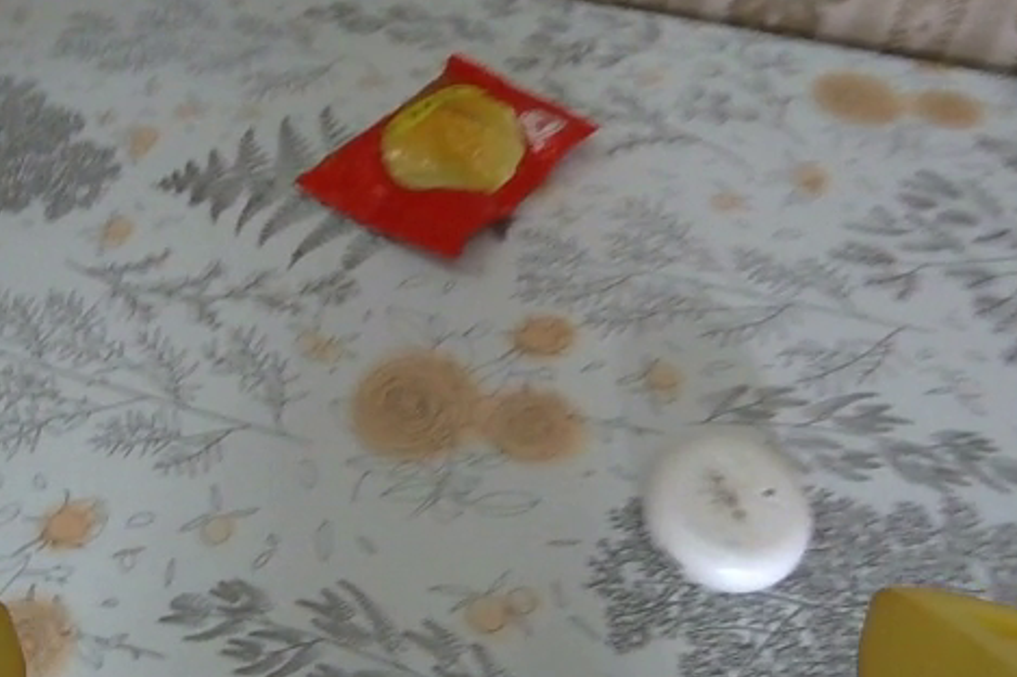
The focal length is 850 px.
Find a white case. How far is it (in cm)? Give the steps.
Location: (727, 513)
Edge pixels: (692, 442), (765, 587)
Size in the image = sqrt((765 - 692)^2 + (587 - 442)^2) = 162 px
Real size ≈ 4.7 cm
Depth = focal length * real size / size in the image = 850 * 4.7 / 162 = 24.7 cm
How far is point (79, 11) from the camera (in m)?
0.464
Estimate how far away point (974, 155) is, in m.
0.374
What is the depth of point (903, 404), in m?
0.294
